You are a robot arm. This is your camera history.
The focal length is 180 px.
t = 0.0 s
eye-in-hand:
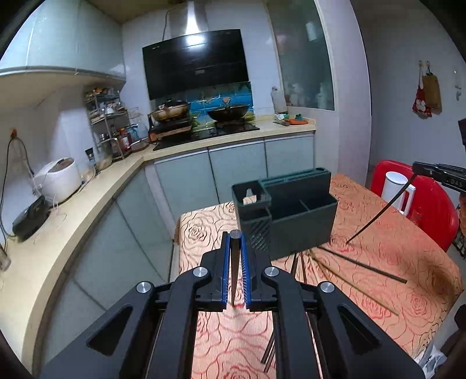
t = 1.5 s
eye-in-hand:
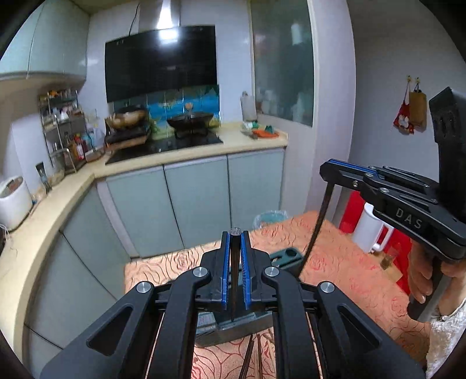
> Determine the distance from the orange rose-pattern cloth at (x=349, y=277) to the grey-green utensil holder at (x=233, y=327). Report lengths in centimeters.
33.8 cm
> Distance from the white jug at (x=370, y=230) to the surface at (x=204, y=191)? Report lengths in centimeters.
92.2 cm
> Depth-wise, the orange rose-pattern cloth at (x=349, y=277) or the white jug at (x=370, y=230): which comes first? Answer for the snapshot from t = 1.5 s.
The orange rose-pattern cloth
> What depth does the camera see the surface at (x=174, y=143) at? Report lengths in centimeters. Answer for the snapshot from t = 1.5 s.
108.8 cm
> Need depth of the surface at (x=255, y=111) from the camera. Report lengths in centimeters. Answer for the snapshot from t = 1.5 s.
136.2 cm
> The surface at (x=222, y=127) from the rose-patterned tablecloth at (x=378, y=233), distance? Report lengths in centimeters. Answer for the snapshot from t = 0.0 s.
124.5 cm
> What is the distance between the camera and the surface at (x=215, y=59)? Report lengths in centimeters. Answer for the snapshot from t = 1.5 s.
105.3 cm
